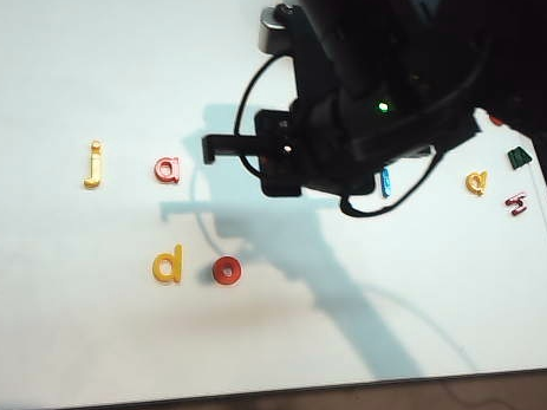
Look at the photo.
Prompt: Is point (385, 235) less than 77 cm away from where the picture was taken? Reply YES or NO.
Response: YES

Prompt: Next, the distance between point (184, 338) and point (46, 339).
Response: About 10.0 cm, straight-line.

Prompt: Find the depth of point (184, 338).
Response: The depth is 42.9 cm.

Prompt: Need the closer of point (46, 339) and point (307, 256) to the camera.
Response: That's point (46, 339).

Prompt: Estimate the camera's range to point (285, 239).
Response: Maybe 49.7 cm.

Prompt: Compute the depth of point (505, 340) in camera coordinates.
Response: About 53.8 cm from the camera.

Prompt: What's the depth of point (129, 150) in this frame?
Response: Point (129, 150) sits about 48.0 cm away.

Prompt: Now find how far point (307, 256) is from point (385, 235).
Response: roughly 9.4 cm

